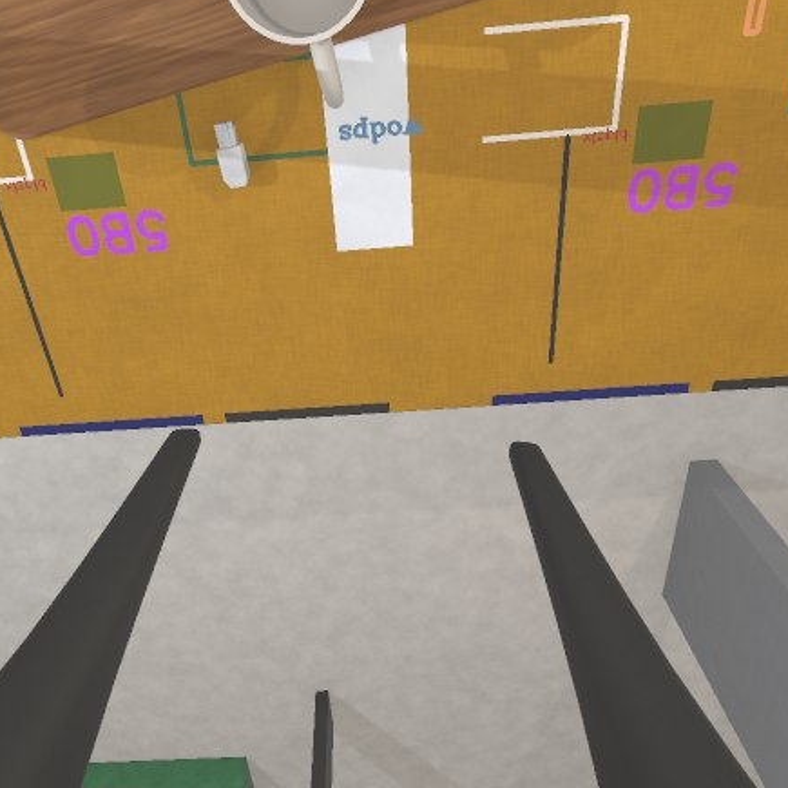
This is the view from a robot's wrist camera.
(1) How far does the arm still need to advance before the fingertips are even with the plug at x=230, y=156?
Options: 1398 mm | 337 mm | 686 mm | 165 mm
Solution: 337 mm
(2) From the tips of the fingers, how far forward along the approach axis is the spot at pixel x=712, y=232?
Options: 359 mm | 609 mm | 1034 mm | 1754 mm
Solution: 359 mm
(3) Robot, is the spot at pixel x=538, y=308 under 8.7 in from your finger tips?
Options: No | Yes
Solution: No
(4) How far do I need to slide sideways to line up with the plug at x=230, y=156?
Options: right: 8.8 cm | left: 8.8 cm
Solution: left: 8.8 cm
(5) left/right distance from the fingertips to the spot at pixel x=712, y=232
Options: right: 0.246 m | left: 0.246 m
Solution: right: 0.246 m
